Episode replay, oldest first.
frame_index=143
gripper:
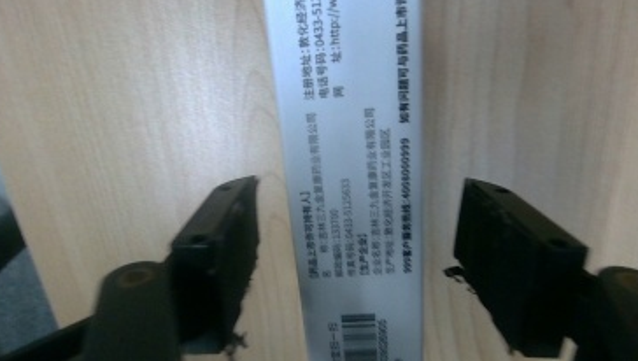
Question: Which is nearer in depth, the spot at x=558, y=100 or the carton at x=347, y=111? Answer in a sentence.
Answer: I'd say the carton at x=347, y=111.

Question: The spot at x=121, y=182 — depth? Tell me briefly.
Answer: About 17.9 cm from the camera.

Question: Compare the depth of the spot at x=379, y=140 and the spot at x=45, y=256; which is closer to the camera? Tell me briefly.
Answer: Going with the spot at x=379, y=140.

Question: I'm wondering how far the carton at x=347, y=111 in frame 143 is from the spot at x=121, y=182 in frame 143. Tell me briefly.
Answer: roughly 14.2 cm

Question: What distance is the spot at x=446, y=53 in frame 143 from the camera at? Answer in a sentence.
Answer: Its depth is about 15.9 cm.

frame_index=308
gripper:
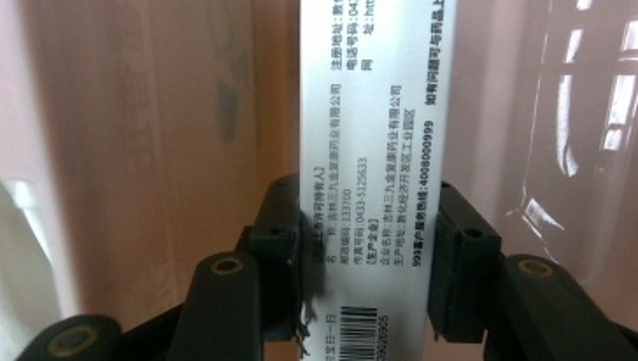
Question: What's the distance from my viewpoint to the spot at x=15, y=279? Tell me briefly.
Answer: Looks like 17.6 cm.

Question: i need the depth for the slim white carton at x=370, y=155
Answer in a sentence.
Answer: I'd estimate 7.9 cm.

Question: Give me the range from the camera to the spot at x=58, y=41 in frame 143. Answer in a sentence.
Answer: It's 16.0 cm away.

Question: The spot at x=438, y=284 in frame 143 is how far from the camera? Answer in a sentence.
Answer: The depth is 19.4 cm.

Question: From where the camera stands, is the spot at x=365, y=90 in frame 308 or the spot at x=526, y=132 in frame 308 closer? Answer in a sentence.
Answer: The spot at x=365, y=90 in frame 308 is closest.

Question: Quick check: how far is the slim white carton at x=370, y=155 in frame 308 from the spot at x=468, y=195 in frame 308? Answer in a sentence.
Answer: I get 10.8 cm.

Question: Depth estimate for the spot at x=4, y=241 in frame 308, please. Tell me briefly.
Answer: Estimated at 17.0 cm.

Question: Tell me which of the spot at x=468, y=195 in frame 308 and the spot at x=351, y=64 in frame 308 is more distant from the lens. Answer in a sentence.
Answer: The spot at x=468, y=195 in frame 308 is the farther one.

